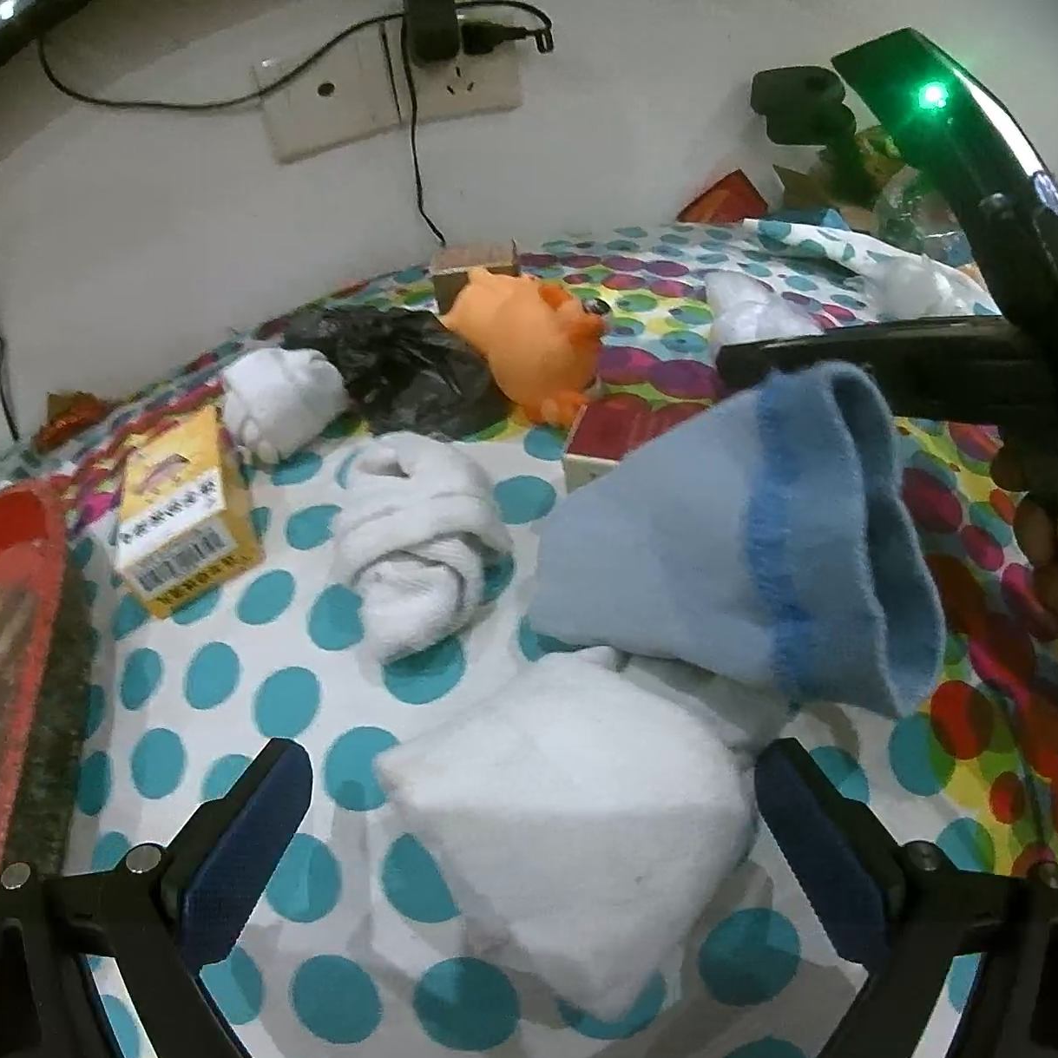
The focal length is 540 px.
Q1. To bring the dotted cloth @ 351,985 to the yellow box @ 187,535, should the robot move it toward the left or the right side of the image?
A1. Left.

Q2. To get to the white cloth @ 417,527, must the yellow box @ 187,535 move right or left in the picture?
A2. Right.

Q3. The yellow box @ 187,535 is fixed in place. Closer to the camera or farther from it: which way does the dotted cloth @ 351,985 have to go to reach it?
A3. Farther.

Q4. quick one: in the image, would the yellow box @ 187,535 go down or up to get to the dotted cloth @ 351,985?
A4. Down.

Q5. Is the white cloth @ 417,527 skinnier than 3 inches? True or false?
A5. True.

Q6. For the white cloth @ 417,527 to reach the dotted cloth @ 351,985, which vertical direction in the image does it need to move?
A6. Down.

